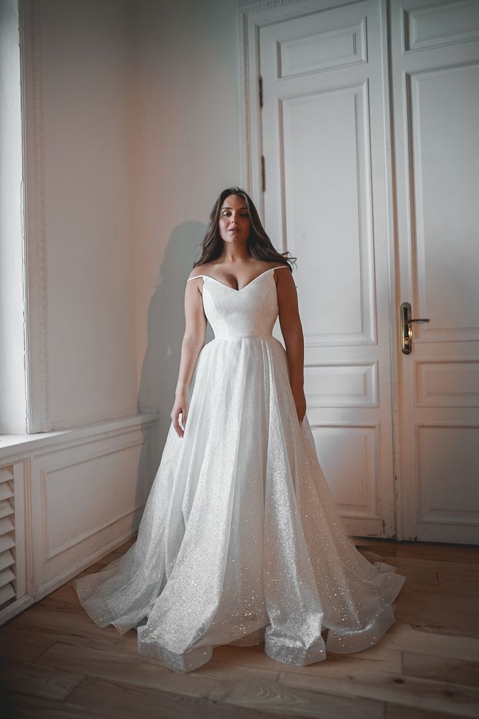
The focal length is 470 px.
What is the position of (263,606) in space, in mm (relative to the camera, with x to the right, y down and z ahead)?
(81, 820, 1576)

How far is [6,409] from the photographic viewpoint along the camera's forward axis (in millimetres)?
1961

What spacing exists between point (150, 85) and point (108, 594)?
8.99 feet

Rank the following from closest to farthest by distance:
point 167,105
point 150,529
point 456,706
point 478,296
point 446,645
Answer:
point 456,706, point 446,645, point 150,529, point 478,296, point 167,105

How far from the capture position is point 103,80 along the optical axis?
2541 mm

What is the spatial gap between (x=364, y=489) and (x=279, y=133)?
2.01 m

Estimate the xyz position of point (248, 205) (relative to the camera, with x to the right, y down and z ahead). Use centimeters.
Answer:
(4, -65, 200)

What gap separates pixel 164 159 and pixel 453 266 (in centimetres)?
174

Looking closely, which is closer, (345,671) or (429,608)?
(345,671)

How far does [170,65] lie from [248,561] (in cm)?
274

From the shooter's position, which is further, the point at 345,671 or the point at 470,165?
the point at 470,165

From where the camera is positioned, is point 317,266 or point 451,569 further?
point 317,266

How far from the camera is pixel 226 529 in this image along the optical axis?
1588mm

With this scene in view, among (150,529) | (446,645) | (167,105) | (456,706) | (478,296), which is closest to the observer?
(456,706)

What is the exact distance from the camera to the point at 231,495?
1632 mm

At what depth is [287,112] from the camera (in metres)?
2.66

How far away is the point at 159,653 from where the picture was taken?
4.87 ft

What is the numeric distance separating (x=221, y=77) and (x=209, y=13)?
1.27 feet

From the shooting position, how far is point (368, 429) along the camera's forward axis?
2.53m

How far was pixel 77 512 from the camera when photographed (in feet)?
7.03

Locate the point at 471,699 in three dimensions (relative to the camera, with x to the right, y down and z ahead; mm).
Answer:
(629, 922, 1288)

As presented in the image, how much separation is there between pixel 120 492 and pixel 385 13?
285 cm

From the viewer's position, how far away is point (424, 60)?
8.00 feet
